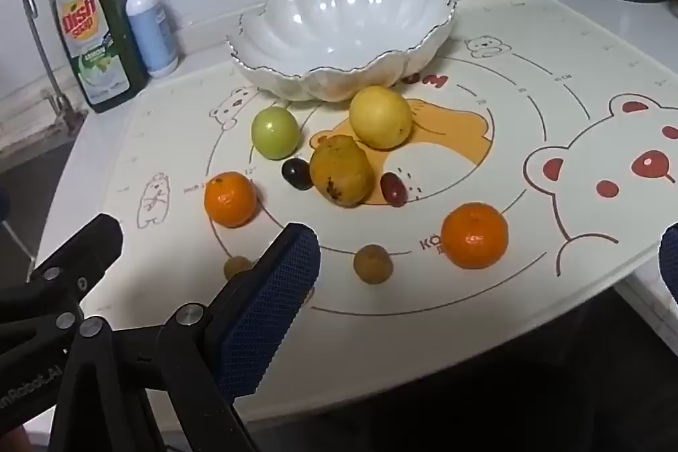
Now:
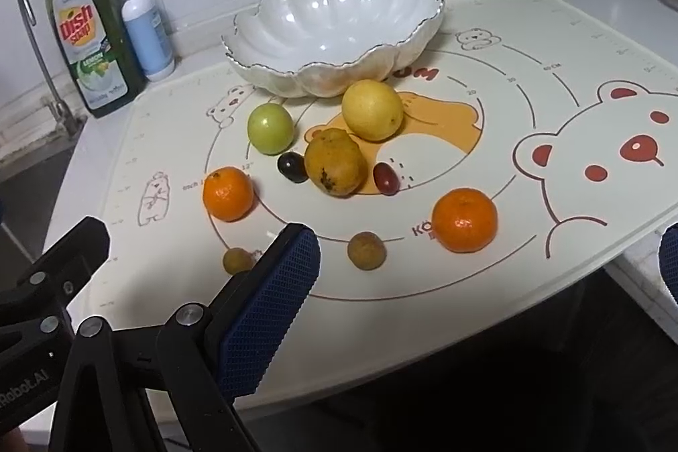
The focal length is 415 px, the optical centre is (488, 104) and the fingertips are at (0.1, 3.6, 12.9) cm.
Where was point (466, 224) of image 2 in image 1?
[476, 240]
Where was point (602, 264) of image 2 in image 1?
[612, 283]
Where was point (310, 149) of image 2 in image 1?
[316, 157]
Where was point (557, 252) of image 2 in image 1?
[567, 270]
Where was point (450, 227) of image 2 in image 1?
[460, 243]
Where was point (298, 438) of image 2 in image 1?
[294, 446]
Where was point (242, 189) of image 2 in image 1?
[245, 195]
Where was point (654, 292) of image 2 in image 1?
[664, 311]
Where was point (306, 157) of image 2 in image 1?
[311, 165]
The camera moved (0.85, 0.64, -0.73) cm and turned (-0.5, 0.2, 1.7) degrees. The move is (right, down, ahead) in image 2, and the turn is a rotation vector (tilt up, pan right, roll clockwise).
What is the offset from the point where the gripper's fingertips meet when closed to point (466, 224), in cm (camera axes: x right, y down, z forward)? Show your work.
Match in image 1: (476, 240)
Lens distortion: small
With the camera's turn undone = (476, 240) rotated by (0.5, -0.2, -1.7) degrees = (479, 236)
Disparity in x = 479 - 466 = 13 px
Pixels from centre = 479 - 488 = -9 px
Depth = (focal length * move right - pixels from centre * move ahead) / disparity = (415 * 0.85 - (-9) * (-0.73)) / 13 = (352.75 - 6.57) / 13 = 346.18 / 13 = 26.6 cm
Right of the camera ~ -1.5 cm
Down from the camera ~ 7.9 cm
Offset = (right, down, depth) - fingertips = (-1.5, 7.9, 26.6) - (0.1, 3.6, 12.9) = (-1.6, 4.3, 13.7) cm
Between the fingers? no
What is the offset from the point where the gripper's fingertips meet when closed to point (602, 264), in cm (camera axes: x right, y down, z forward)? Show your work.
Match in image 1: (612, 283)
Lens distortion: too large to triangulate
Depth ~ 26.7 cm
Right of the camera ~ 8.0 cm
Down from the camera ~ 11.1 cm
Offset = (right, down, depth) - fingertips = (8.0, 11.1, 26.7) - (0.1, 3.6, 12.9) = (7.9, 7.5, 13.8) cm
Between the fingers? no
